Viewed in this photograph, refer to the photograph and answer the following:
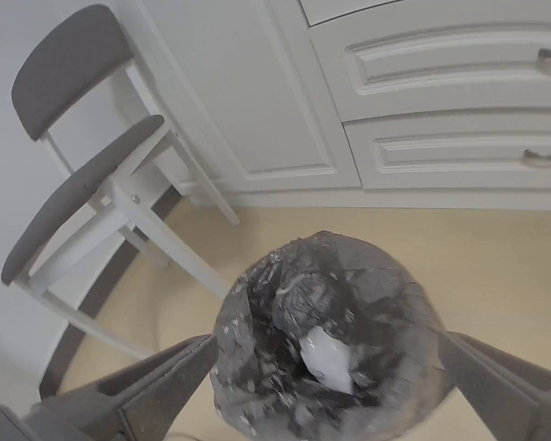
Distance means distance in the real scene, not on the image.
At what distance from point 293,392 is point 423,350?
0.399 ft

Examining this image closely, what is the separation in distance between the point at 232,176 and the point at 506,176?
726mm

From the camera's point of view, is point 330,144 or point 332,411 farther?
point 330,144

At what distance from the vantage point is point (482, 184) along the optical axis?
0.370m

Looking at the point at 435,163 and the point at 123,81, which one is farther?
the point at 123,81

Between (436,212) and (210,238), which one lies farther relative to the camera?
(210,238)

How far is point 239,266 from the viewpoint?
69.3 centimetres

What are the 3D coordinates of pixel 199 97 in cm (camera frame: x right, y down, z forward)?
(-19.9, -30.3, 55.9)

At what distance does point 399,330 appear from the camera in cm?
18.1

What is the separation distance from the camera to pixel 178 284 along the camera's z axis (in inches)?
30.30

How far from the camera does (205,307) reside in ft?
2.110

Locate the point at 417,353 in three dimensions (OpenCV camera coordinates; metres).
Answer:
(0.110, 0.109, 0.156)

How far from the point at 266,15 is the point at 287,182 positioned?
41.1 cm

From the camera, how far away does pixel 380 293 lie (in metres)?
0.210

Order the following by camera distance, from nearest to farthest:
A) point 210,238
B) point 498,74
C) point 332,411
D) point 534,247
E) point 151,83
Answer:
point 332,411 → point 498,74 → point 534,247 → point 151,83 → point 210,238

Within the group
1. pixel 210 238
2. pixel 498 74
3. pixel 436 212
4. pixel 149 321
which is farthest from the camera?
pixel 210 238

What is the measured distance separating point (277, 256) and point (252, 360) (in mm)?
128

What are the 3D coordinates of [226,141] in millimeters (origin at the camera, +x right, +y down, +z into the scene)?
(-139, -214, 644)

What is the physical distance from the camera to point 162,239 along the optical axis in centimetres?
37.3

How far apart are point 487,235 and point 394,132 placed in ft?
0.985

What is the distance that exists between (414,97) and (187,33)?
475 mm

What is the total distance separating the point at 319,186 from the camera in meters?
0.611

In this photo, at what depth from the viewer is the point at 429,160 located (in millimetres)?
402
